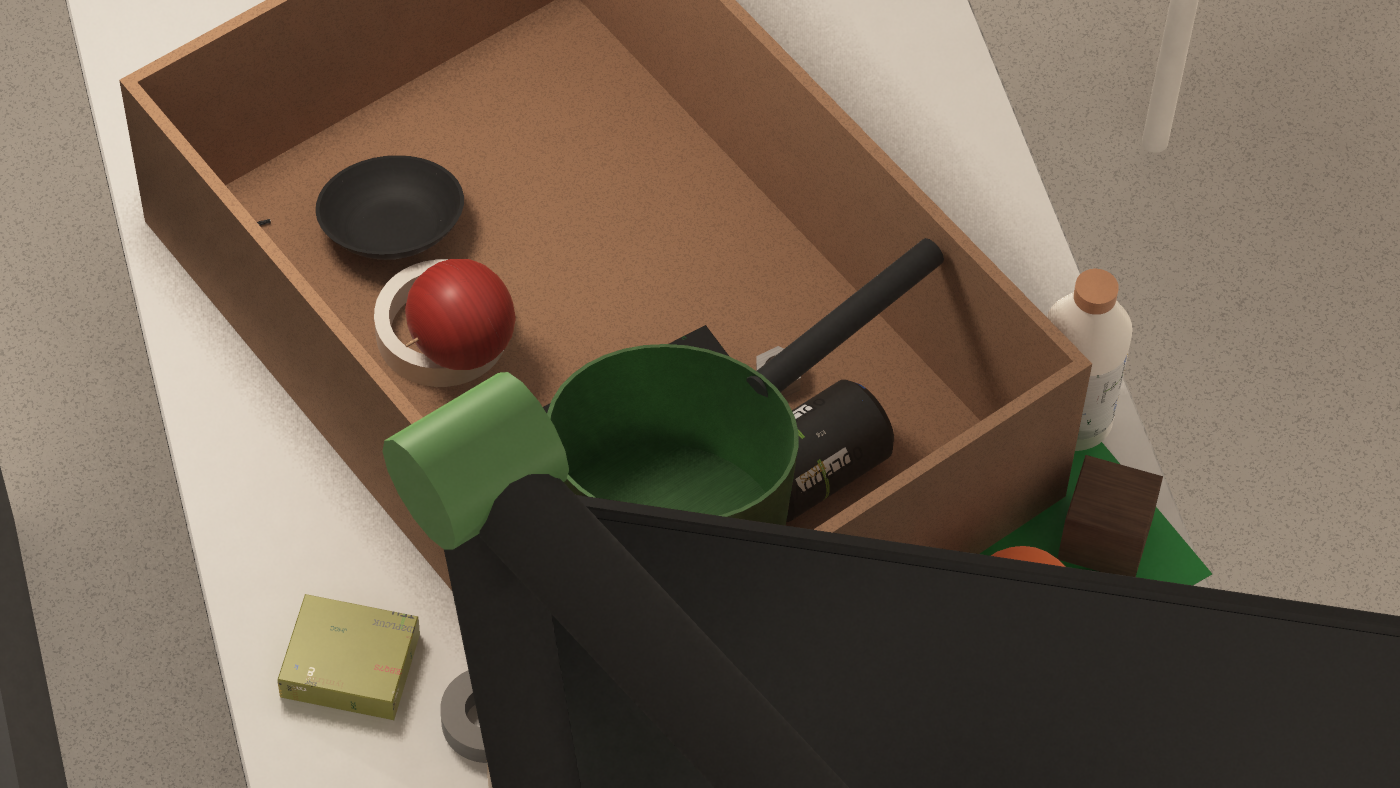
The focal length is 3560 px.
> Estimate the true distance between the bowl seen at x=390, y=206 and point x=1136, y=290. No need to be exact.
approx. 122 cm
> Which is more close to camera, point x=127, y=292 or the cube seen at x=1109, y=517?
the cube seen at x=1109, y=517
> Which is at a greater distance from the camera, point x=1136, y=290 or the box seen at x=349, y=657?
point x=1136, y=290
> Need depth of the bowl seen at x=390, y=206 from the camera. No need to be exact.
approx. 269 cm
